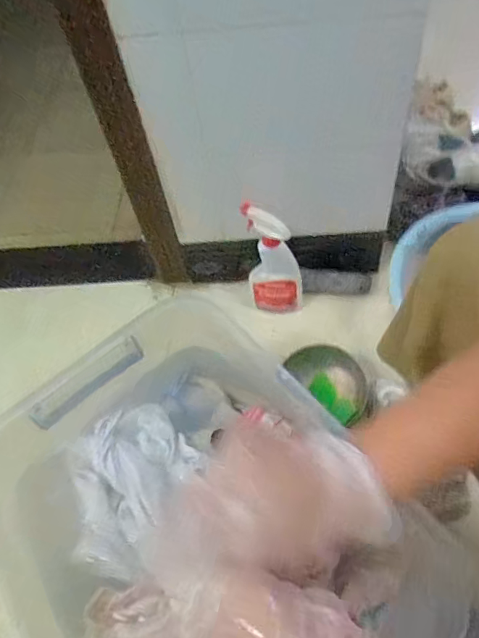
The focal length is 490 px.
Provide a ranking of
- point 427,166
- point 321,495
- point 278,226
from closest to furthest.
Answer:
point 321,495 < point 278,226 < point 427,166

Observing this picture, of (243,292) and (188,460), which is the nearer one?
(188,460)

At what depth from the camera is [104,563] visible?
0.580m

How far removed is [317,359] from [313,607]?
0.576m

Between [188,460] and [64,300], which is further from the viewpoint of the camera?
[64,300]

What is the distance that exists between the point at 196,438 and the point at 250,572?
0.365m

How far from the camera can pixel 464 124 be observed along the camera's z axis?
3.472 feet

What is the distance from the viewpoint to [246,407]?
63.6cm

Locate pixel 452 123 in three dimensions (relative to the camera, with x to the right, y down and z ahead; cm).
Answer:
(49.1, -45.1, 105.4)

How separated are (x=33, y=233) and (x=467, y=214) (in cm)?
94.1

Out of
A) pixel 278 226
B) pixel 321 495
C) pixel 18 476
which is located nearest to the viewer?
pixel 321 495

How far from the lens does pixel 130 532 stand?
0.592 m

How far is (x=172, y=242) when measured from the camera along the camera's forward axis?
0.908m

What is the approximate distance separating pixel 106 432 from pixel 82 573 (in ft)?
0.490

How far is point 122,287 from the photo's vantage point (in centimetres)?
99.9

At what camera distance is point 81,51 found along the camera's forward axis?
1.965 feet

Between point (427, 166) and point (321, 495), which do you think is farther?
point (427, 166)

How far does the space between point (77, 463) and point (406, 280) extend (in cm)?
63.5

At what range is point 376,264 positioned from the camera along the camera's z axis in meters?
0.915

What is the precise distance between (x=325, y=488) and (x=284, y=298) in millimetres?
609

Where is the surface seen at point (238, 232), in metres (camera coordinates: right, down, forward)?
(0.000, -0.157, 0.868)

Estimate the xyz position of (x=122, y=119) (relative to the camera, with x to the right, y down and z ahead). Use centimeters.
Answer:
(-16.5, -28.5, 68.1)

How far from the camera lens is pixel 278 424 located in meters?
0.607
